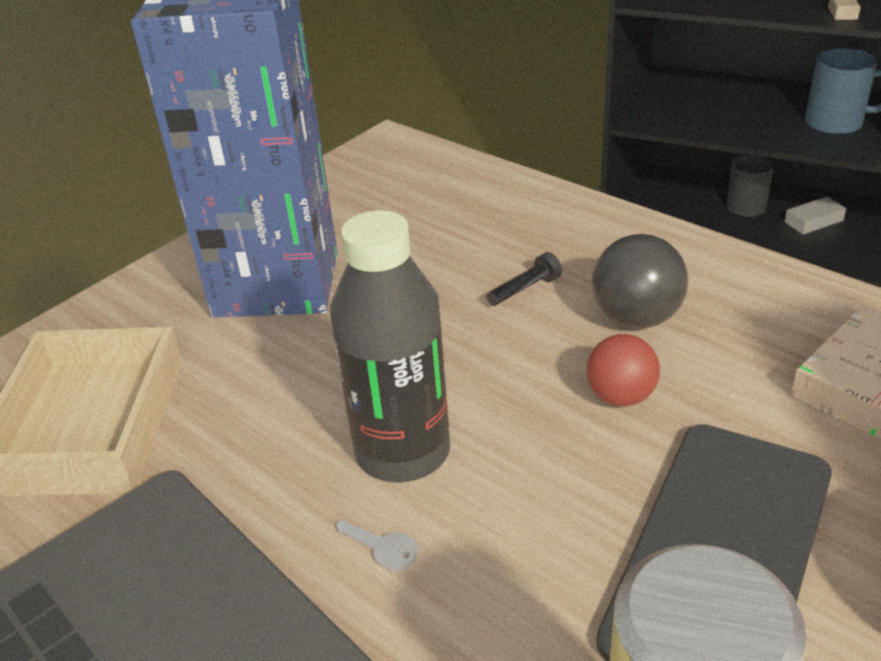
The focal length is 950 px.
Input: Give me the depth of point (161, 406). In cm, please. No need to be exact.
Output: 55 centimeters.
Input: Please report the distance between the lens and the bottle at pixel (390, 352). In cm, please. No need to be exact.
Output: 44 centimeters.
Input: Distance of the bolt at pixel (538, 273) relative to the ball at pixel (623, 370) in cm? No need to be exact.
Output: 13 centimeters.
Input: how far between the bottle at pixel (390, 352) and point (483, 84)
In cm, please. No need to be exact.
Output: 240 centimeters.
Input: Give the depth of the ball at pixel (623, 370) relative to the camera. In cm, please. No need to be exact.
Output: 50 centimeters.
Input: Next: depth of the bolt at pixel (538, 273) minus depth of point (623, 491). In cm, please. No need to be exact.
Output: 13 centimeters.
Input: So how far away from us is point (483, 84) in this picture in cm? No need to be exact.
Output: 273 centimeters.
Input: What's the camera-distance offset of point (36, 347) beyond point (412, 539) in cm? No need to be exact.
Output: 10 centimeters.
